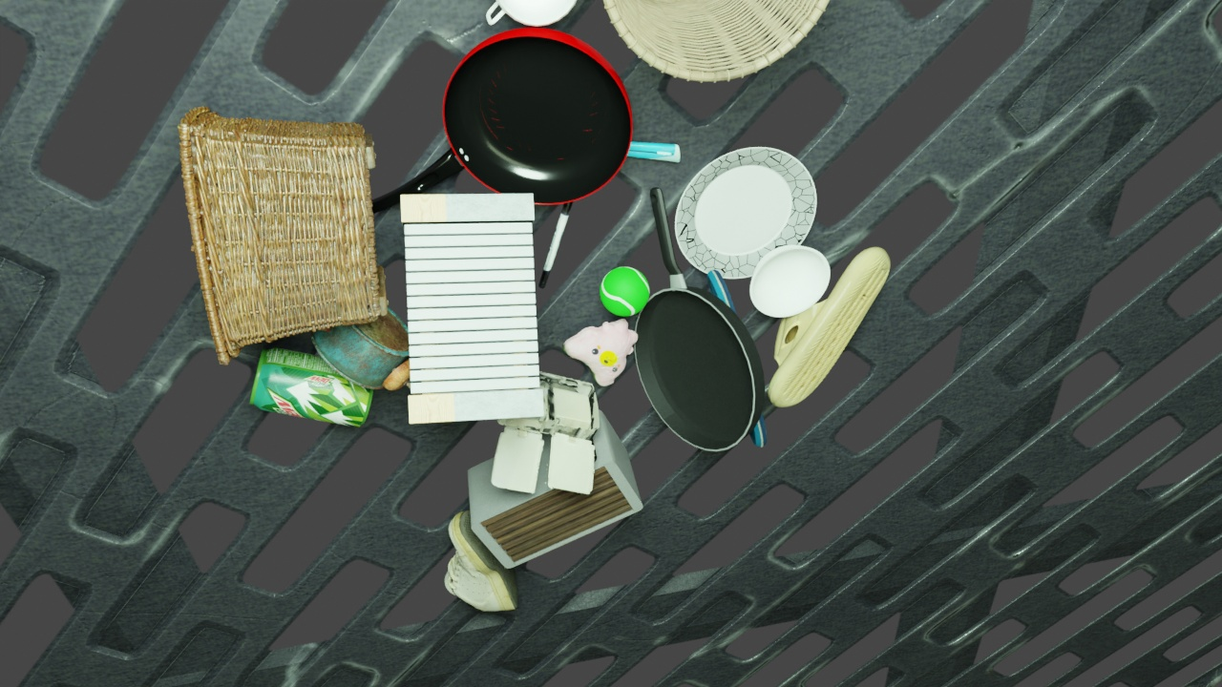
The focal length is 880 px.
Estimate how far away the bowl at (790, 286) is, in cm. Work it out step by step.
Edges: (750, 281), (830, 281)
Actual size across the view ≈ 10.7 cm
Apparent size = 830 − 750 = 80 px
Distance from the camera = focal length × actual size ÷ apparent size = 880 × 10.7 ÷ 80 = 117.7 cm
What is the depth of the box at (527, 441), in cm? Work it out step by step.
Edges: (552, 373), (552, 489)
Actual size across the view ≈ 15.8 cm
Apparent size = 489 − 373 = 116 px
Distance from the camera = focal length × actual size ÷ apparent size = 880 × 15.8 ÷ 116 = 119.9 cm
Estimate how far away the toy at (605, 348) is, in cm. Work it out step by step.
Edges: (583, 364), (627, 320)
Actual size across the view ≈ 8.5 cm
Apparent size = √((627 − 583)² + (364 − 320)²) = 62 px
Distance from the camera = focal length × actual size ÷ apparent size = 880 × 8.5 ÷ 62 = 120.6 cm
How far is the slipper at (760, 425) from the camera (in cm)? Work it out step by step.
Edges: (714, 270), (763, 447)
Actual size across the view ≈ 25.7 cm
Apparent size = √((763 − 714)² + (447 − 270)²) = 184 px
Distance from the camera = focal length × actual size ÷ apparent size = 880 × 25.7 ÷ 184 = 122.9 cm
